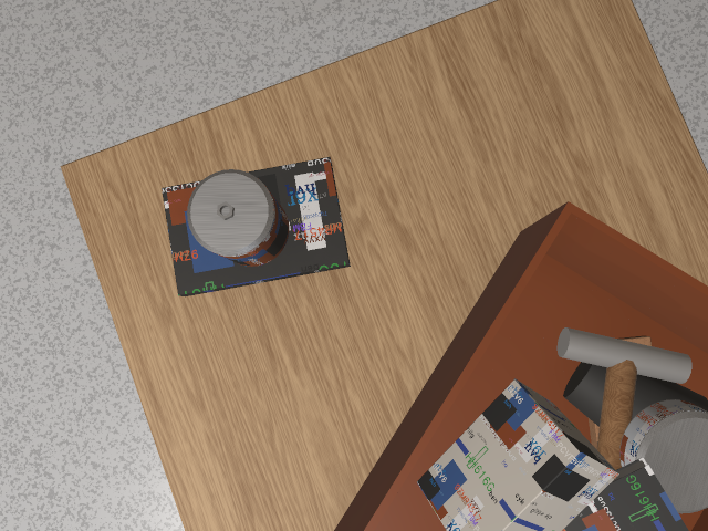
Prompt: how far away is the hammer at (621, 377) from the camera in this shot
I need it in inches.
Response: 22.4 inches

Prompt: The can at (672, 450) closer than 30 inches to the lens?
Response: yep

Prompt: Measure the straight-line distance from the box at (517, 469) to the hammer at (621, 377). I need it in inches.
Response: 6.0 inches

